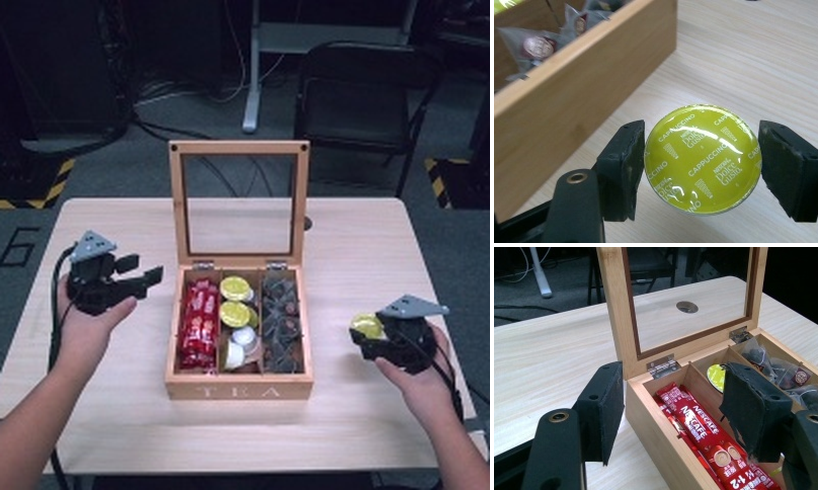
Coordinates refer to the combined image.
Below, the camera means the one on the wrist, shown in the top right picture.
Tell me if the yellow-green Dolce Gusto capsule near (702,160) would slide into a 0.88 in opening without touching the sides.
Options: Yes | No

No

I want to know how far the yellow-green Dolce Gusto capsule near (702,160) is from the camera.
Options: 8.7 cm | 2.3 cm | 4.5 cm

8.7 cm

